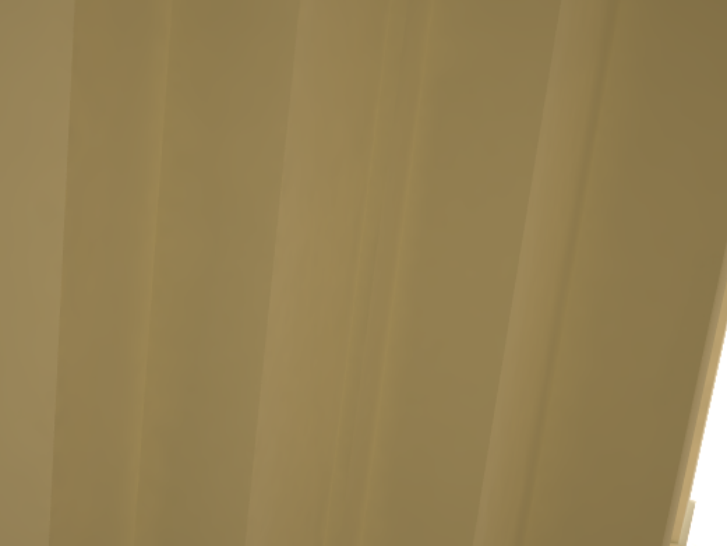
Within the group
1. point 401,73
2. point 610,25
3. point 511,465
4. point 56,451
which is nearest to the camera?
point 56,451

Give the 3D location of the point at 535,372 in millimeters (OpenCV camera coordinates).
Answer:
(507, 288, 3640)

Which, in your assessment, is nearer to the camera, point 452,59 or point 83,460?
point 83,460

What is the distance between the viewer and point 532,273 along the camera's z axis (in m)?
3.29

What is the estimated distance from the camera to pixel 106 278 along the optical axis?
7.71ft

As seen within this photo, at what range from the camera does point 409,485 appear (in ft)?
10.4

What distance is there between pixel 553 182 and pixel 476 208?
35 cm

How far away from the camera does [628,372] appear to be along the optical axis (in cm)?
399

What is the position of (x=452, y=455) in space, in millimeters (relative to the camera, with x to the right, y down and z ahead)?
(232, 464, 3146)

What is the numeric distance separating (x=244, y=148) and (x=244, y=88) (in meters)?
0.11

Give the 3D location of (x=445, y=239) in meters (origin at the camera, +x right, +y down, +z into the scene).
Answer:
(0.20, -0.08, 3.13)

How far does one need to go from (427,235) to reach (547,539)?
1438 millimetres

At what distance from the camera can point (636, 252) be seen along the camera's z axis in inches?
156

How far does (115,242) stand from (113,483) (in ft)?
1.59

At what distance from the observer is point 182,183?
250 cm

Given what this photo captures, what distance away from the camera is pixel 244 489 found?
98.2 inches

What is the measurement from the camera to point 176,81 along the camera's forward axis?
8.18 ft

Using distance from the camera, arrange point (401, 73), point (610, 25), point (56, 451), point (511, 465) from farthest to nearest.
point (610, 25), point (511, 465), point (401, 73), point (56, 451)

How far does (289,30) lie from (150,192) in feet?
1.32

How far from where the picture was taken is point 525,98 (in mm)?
3058

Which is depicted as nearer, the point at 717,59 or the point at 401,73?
the point at 401,73

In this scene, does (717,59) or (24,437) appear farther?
(717,59)

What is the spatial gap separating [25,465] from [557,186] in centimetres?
175
